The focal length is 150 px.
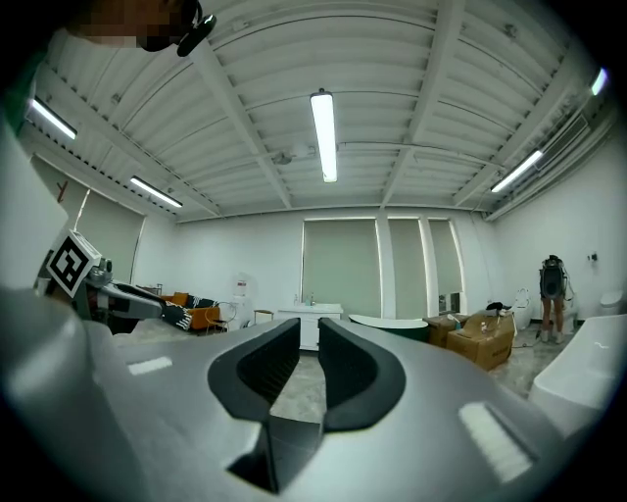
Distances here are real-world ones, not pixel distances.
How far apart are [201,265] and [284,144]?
3.226 m

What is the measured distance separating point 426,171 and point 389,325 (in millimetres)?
2380

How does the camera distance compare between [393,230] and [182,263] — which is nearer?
[393,230]

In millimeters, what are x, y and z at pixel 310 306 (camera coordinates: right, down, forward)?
(-15, 998, 2359)

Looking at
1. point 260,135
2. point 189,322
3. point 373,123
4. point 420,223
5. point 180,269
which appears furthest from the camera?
point 180,269

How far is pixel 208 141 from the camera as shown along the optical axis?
56.90 inches

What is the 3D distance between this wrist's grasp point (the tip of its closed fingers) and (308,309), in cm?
217.3

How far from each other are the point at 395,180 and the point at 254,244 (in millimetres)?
2826

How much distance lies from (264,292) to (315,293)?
0.988m

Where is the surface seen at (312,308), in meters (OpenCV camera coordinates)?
(0.016, 0.961, 2.196)

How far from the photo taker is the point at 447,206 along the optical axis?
7.457 ft

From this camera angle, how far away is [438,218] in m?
2.516

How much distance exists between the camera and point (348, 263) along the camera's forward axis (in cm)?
270.1

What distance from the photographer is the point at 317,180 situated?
7.654 ft

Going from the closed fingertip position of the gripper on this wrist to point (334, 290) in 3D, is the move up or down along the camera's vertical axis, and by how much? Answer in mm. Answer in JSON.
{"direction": "down", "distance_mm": 754}

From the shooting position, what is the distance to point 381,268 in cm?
250.1

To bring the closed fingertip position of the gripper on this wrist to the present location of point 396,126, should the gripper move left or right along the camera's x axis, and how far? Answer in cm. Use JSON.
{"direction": "right", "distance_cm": 97.2}

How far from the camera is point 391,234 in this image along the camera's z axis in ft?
8.717

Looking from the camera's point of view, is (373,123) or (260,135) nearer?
(373,123)

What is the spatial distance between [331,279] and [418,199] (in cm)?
226.6

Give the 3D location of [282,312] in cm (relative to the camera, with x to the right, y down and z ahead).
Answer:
(-42.4, 99.1, 209.9)

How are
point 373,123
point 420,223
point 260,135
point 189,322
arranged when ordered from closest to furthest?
point 373,123 → point 260,135 → point 189,322 → point 420,223

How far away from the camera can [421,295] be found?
226.6 cm

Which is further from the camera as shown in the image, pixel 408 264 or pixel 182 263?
pixel 182 263

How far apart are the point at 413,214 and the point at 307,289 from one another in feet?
8.516

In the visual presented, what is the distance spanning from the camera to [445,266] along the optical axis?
2.303 m

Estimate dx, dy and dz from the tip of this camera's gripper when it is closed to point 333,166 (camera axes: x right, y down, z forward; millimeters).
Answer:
(273, -993, 1514)
